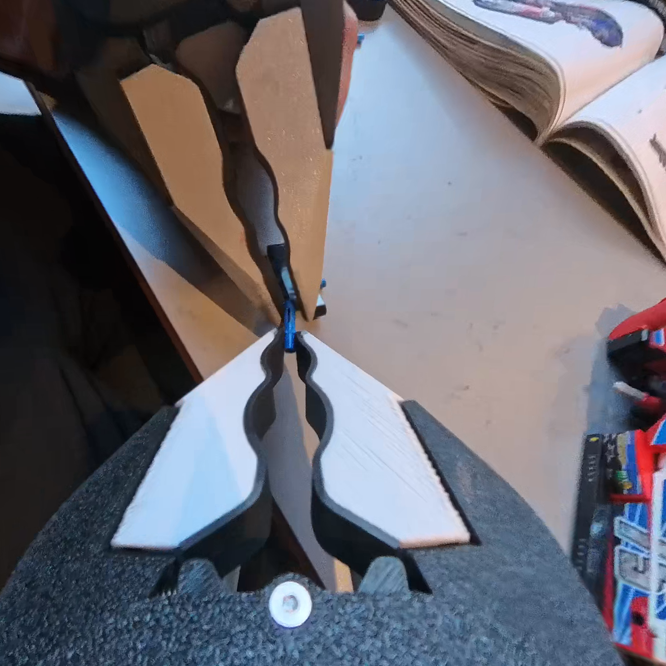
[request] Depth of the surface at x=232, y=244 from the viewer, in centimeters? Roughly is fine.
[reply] roughly 14 cm
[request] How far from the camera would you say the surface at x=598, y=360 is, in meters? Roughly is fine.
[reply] roughly 0.25 m
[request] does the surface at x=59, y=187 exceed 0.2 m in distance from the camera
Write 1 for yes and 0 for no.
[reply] 1
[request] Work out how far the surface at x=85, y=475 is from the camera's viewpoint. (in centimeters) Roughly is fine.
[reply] roughly 20 cm
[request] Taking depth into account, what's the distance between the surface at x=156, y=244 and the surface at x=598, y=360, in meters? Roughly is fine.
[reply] roughly 0.27 m
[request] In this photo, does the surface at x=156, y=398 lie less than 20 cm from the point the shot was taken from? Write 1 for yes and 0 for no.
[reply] 0
